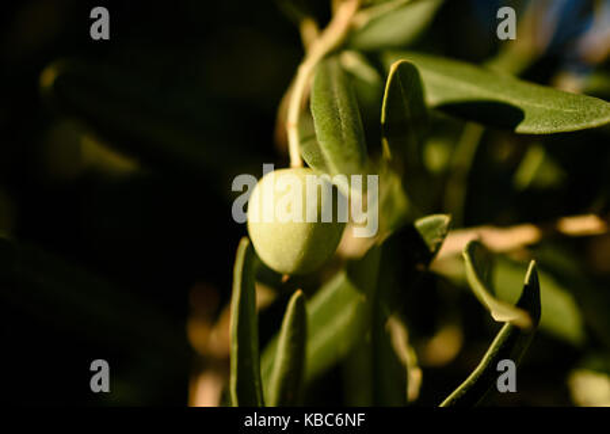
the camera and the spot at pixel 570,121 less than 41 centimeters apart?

Yes

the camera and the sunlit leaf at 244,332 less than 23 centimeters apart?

Yes

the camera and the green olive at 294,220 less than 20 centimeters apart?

Yes

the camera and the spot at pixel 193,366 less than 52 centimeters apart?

Yes

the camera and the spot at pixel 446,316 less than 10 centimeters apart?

No

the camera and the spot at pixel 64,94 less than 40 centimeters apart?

Yes

